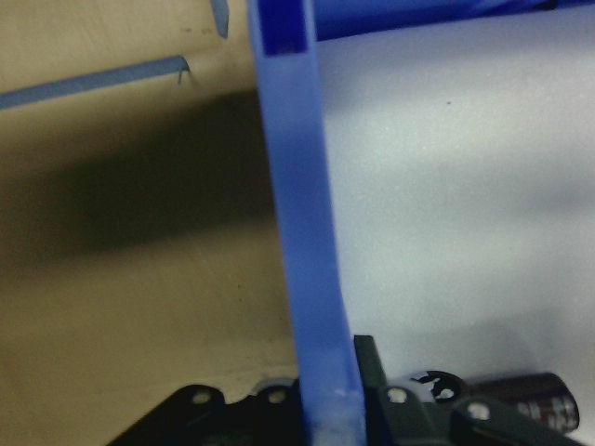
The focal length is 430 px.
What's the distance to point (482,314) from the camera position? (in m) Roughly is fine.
~0.31 m
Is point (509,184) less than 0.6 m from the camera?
Yes
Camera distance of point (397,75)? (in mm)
~259 mm
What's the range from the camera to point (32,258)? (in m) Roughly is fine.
~0.30 m
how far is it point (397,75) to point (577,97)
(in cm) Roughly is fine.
~11 cm
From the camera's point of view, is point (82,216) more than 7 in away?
Yes
